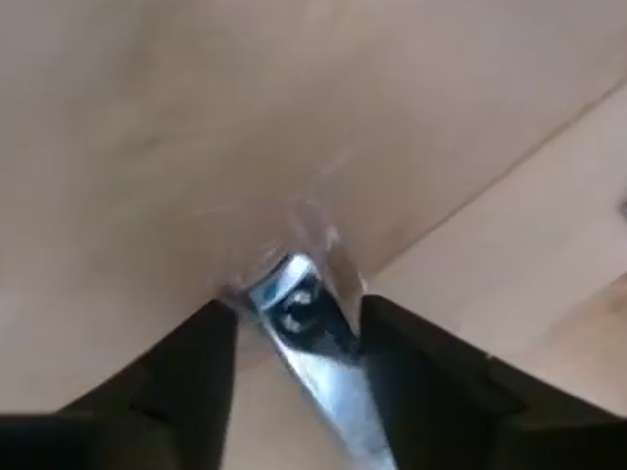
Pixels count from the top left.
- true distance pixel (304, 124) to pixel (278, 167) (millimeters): 10
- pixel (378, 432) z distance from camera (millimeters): 130
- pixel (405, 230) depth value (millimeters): 110
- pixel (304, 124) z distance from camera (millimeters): 94
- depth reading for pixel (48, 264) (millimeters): 91
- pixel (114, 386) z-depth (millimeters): 65
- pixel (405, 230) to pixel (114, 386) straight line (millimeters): 68
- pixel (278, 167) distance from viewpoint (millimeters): 96
